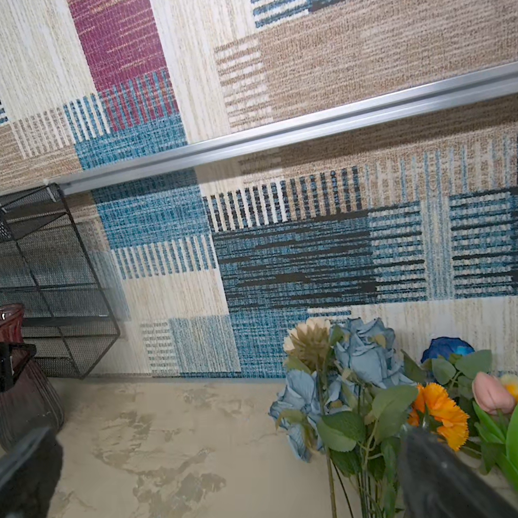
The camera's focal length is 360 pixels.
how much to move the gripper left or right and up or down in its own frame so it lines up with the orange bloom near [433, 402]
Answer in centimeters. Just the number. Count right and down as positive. [22.8, 23.4]
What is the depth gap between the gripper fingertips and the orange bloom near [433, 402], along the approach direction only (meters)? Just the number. 0.227
